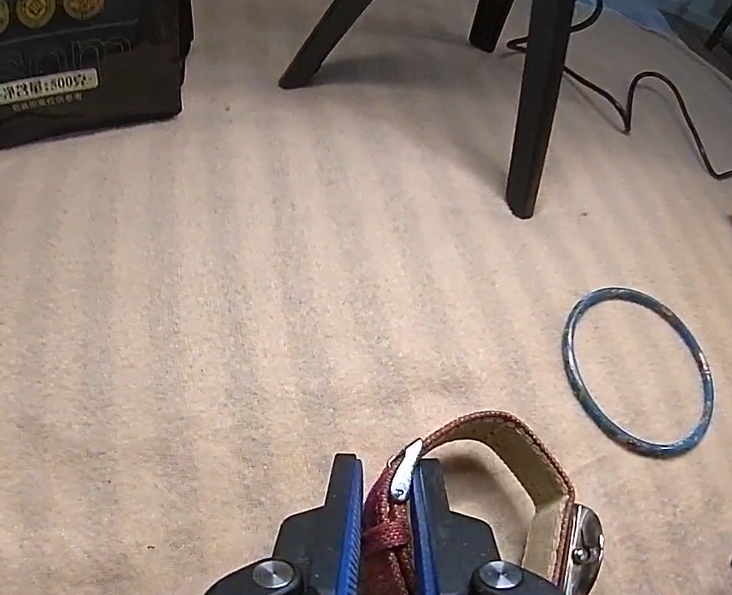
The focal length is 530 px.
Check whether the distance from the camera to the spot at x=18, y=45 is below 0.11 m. no
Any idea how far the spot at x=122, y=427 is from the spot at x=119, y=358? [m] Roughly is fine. Straight-line distance, the spot at x=122, y=427 to the spot at x=119, y=358: 0.02 m.
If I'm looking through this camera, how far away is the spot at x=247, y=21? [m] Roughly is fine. Looking through the camera, the spot at x=247, y=21 is about 0.25 m away.
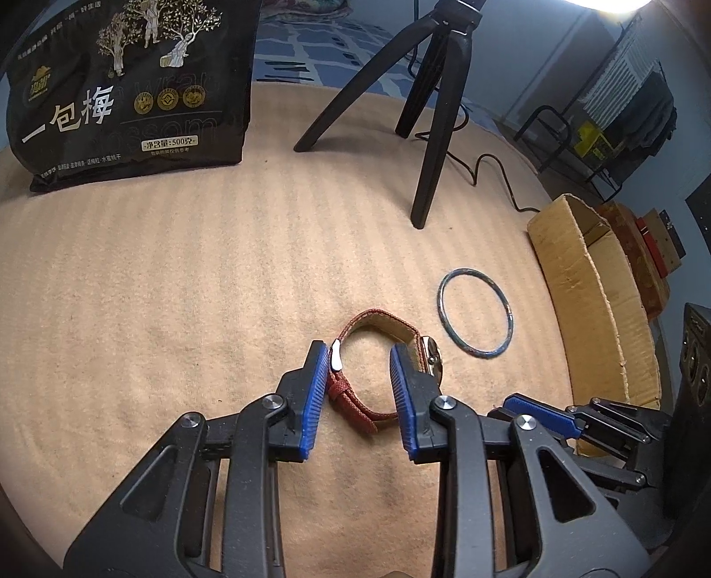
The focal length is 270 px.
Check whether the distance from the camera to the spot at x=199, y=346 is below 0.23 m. yes
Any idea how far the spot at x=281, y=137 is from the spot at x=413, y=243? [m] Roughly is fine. Straight-line distance, the spot at x=281, y=137 to the spot at x=413, y=243: 0.15 m.
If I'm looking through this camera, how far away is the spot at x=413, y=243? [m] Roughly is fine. Looking through the camera, the spot at x=413, y=243 is about 0.20 m away.
